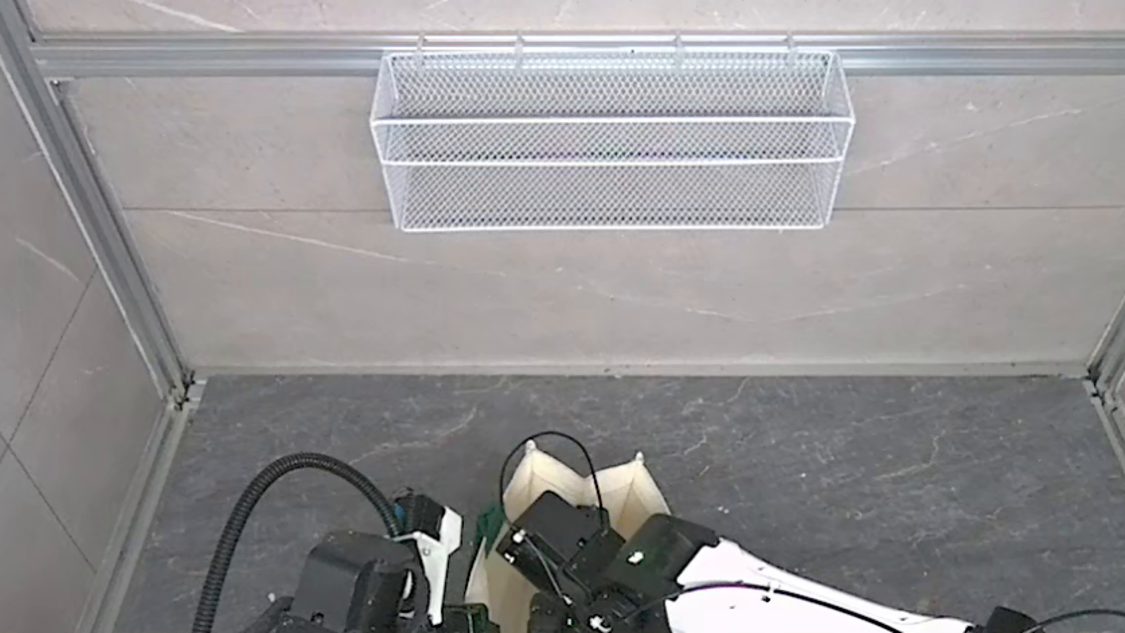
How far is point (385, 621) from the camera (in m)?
0.606
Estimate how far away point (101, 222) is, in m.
1.061
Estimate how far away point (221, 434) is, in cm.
118.2
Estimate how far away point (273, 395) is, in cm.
121.8
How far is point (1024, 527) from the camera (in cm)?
108.7
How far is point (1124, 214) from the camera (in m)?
1.103
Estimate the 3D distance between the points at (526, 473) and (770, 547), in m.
0.348
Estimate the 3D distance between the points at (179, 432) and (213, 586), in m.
0.730
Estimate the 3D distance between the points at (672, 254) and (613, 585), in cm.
61.3
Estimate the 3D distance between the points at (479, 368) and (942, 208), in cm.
58.8
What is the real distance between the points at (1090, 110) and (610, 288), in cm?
54.2
